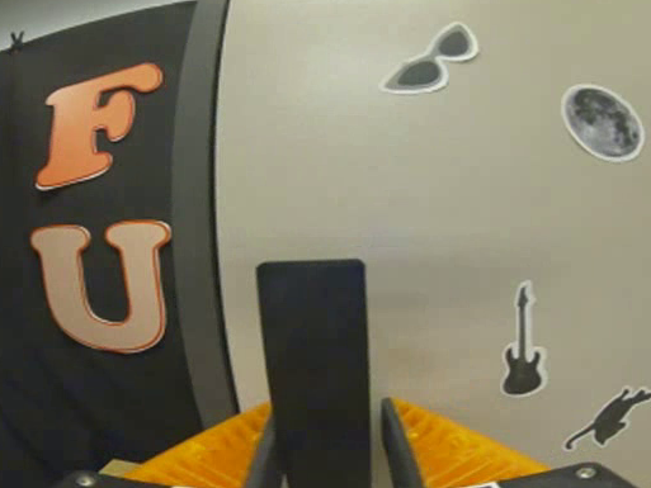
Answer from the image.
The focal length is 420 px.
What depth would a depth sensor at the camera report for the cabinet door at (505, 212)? 15.4 cm
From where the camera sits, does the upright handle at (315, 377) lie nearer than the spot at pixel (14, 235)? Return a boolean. true
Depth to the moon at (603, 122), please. 15.5 cm
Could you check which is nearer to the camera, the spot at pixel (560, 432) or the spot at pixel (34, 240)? the spot at pixel (560, 432)
